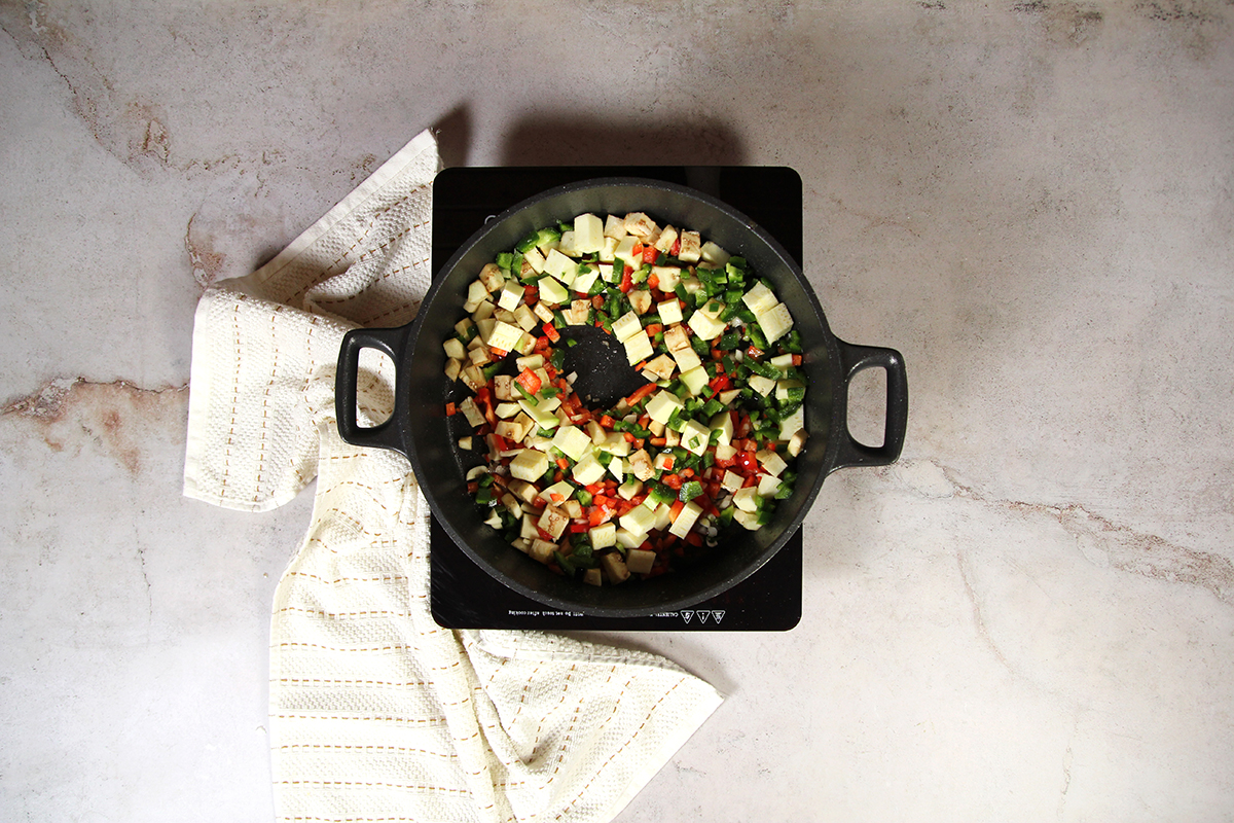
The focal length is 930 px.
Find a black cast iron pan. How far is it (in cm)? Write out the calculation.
Location: (612, 381)
Edges: (335, 400), (903, 395)
Size in pixels = √((903 − 335)² + (400 − 395)²) = 568 px
Actual size ≈ 40.8 cm
Depth = focal length × actual size ÷ size in pixels = 930 × 40.8 ÷ 568 = 66.8 cm
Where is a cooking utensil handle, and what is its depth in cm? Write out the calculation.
Location: (351, 389)
Edges: (366, 328), (366, 445)
Size in pixels = 445 − 328 = 117 px
Actual size ≈ 7.9 cm
Depth = focal length × actual size ÷ size in pixels = 930 × 7.9 ÷ 117 = 62.8 cm
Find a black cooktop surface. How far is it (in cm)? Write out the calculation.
Location: (451, 563)
Edges: (611, 167), (611, 630)
Size in pixels = 630 − 167 = 463 px
Actual size ≈ 35.3 cm
Depth = focal length × actual size ÷ size in pixels = 930 × 35.3 ÷ 463 = 70.9 cm
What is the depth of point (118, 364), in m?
0.791
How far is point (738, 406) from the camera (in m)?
0.712
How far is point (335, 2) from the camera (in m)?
0.776
